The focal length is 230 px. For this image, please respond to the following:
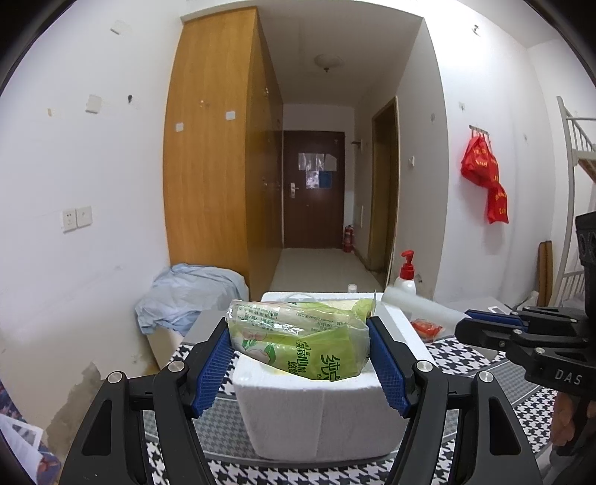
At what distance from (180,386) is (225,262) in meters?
1.456

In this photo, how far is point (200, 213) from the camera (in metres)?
1.353

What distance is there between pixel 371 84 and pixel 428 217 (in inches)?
85.34

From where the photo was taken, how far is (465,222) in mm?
1232

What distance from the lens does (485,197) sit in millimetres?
1170

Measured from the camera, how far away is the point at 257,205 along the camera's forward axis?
172.4 centimetres

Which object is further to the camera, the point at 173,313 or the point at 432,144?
the point at 432,144

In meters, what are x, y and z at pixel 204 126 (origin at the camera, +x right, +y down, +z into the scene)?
(-0.600, -0.838, 1.178)

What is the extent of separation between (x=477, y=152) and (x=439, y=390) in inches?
63.67

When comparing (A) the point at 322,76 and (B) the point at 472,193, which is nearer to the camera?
(B) the point at 472,193

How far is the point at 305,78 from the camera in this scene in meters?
2.316

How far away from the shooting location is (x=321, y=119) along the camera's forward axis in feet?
11.064

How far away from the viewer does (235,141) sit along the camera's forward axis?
3.997ft

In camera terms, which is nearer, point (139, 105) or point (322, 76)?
point (139, 105)

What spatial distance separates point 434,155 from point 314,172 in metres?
2.566

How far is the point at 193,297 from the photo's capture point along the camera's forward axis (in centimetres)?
111.6

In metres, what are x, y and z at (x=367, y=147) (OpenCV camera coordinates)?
(0.923, -1.536, 2.778)
